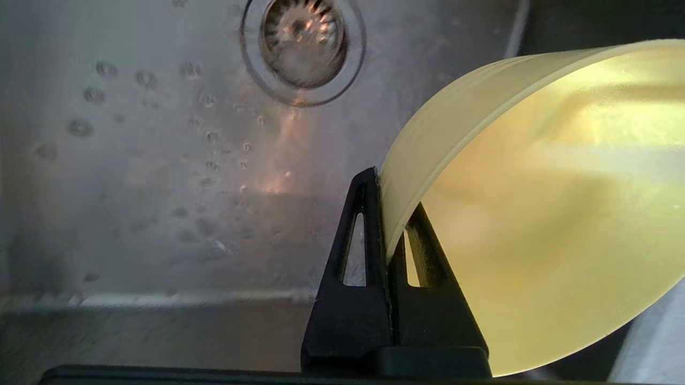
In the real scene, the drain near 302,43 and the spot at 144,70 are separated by 14.4 centimetres, point to point.
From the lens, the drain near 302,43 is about 34.3 centimetres away.
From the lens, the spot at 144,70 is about 30.4 centimetres away.
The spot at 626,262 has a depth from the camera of 14.0 centimetres.
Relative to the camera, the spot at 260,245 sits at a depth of 37.5 centimetres.
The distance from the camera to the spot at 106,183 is 31.4 centimetres.
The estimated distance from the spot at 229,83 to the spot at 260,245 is 16.6 centimetres.
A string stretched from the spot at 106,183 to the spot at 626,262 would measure 37.1 centimetres.
